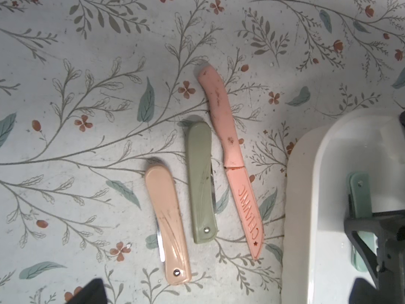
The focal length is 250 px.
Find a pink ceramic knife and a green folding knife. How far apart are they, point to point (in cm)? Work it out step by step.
Pink ceramic knife: pixel (237, 166), depth ≈ 22.8 cm
Green folding knife: pixel (200, 181), depth ≈ 21.8 cm
Difference in the image plane ≈ 3.5 cm
Depth difference = 22.8 − 21.8 = 1.0 cm
Distance = √(difference in the image plane² + depth difference²) = √(3.5² + 1.0²) = 3.6 cm
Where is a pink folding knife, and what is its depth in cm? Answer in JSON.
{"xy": [168, 224], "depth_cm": 21.1}
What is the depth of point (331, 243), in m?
0.256
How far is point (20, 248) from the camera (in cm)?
19.3
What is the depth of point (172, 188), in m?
0.212
